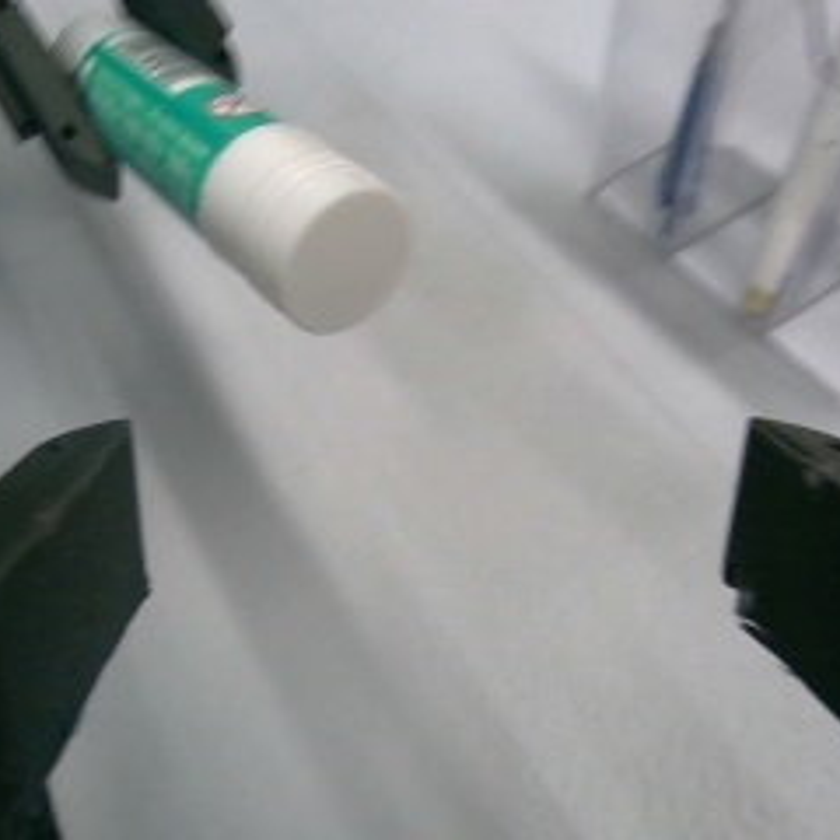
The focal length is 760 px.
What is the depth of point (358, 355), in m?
0.255
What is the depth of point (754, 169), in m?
0.209
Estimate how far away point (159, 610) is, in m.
0.217
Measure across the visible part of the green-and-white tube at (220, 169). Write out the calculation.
Real size ≈ 2.2 cm
Edges: (183, 213), (267, 115)
Size in pixels = √((267 − 183)² + (213 − 115)²) = 129 px
